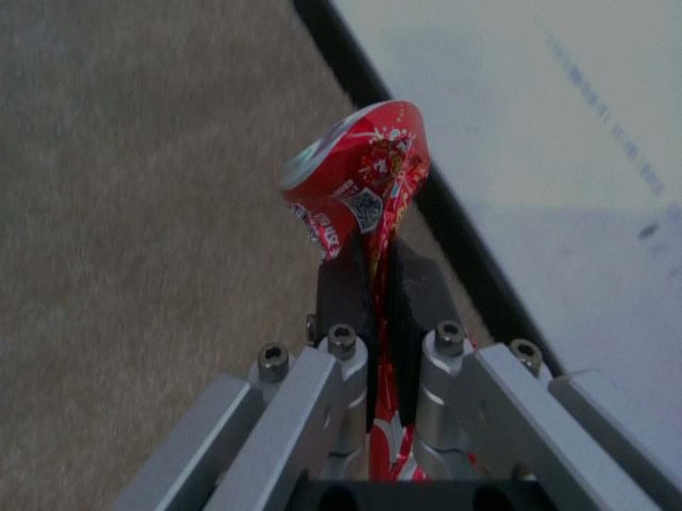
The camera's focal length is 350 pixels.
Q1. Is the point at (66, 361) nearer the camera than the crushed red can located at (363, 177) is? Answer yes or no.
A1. no

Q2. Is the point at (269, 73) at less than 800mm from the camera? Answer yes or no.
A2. yes

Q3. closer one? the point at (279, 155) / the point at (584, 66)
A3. the point at (584, 66)

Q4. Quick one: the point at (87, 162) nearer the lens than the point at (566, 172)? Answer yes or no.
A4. no

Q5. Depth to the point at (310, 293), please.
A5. 369mm

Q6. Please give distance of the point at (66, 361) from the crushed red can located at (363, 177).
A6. 295mm

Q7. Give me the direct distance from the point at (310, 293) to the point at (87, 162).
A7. 240mm

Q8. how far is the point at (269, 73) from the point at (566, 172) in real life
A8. 339mm

